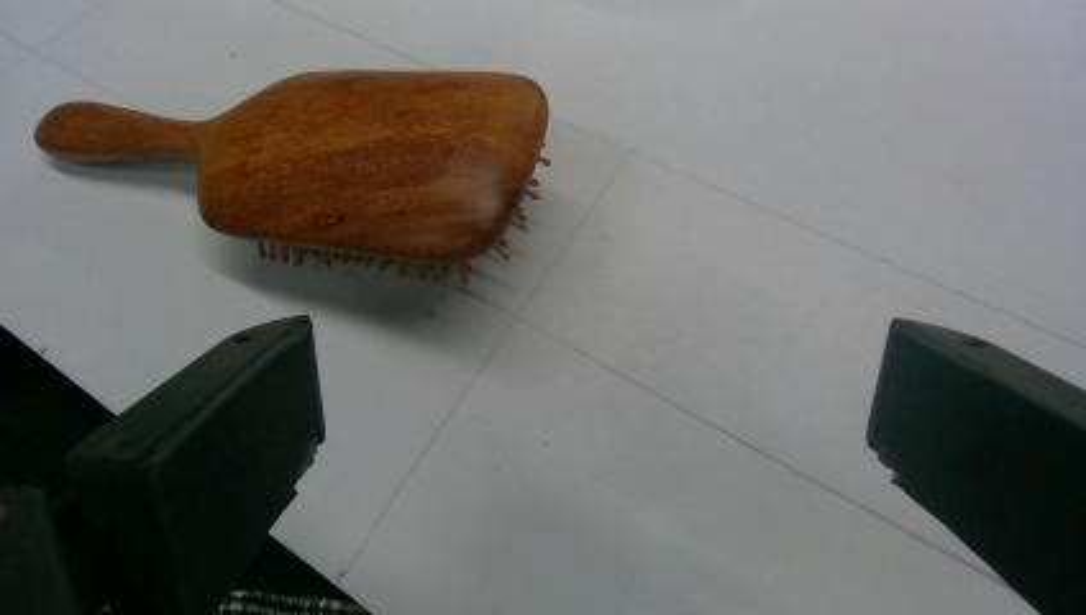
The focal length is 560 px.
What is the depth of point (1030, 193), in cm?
22.6
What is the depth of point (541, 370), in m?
0.21
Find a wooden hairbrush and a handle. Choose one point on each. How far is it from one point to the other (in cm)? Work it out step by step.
Wooden hairbrush: pixel (367, 165), depth ≈ 18.7 cm
Handle: pixel (88, 131), depth ≈ 23.9 cm
Gap in the image plane ≈ 14.1 cm
Depth gap = 23.9 − 18.7 = 5.2 cm
Straight-line distance = √(gap in the image plane² + depth gap²) = √(14.1² + 5.2²) = 15.0 cm
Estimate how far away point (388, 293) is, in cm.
22.2
